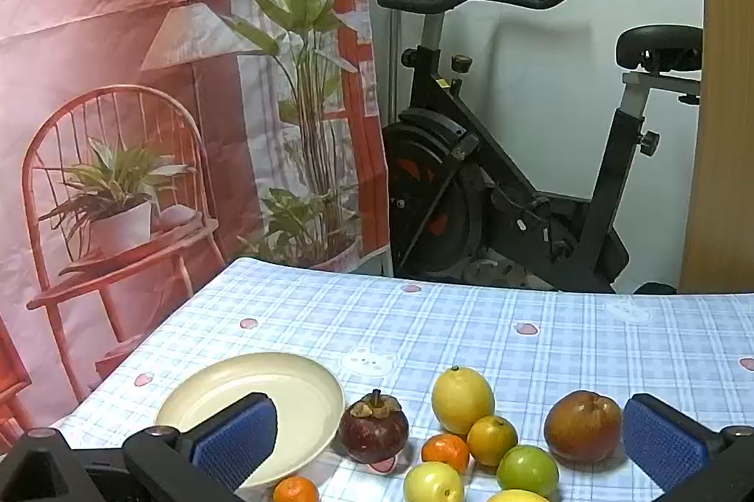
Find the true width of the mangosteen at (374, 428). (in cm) I'd put it at 6 cm.
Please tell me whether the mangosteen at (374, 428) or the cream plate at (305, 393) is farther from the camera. The cream plate.
